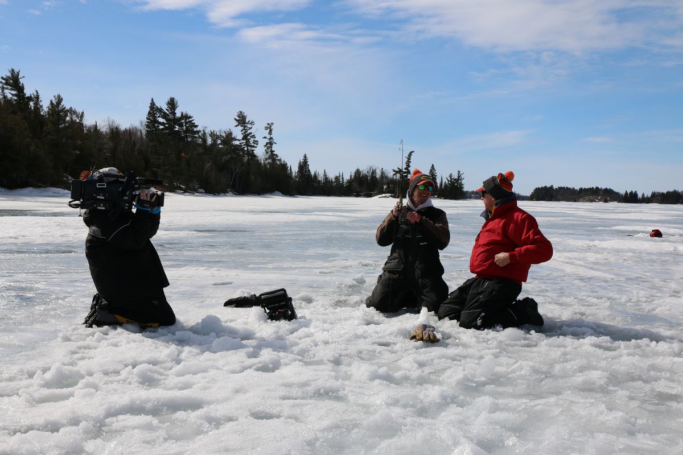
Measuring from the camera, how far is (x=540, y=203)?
2857 inches

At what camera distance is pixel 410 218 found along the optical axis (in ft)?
14.5

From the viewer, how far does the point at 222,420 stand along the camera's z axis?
238 cm

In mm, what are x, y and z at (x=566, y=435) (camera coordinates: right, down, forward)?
(1127, 1045, 2266)

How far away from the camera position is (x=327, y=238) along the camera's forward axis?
38.9 ft

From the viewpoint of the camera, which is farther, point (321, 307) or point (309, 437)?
point (321, 307)

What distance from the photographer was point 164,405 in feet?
8.31

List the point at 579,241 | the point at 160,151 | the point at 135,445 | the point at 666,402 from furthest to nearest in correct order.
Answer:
the point at 160,151, the point at 579,241, the point at 666,402, the point at 135,445

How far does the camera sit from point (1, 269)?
6426 millimetres

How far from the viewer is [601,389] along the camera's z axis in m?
2.88

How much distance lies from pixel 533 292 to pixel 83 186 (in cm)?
513

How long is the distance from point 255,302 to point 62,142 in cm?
4193

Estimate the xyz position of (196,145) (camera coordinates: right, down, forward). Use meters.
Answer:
(-19.40, -10.90, 60.38)

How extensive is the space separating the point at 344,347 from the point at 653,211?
44205 mm

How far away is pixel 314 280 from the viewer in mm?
6324

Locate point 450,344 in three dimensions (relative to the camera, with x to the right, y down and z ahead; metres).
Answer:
(0.89, 0.95, 3.68)

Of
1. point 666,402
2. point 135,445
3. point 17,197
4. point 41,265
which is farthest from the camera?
point 17,197

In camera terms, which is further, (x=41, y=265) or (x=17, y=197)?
(x=17, y=197)

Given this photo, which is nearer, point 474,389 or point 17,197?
point 474,389

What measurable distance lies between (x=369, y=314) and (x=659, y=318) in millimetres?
2991

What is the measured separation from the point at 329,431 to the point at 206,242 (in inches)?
331

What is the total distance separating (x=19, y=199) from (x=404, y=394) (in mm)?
31207

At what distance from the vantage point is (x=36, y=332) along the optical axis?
3.75 metres
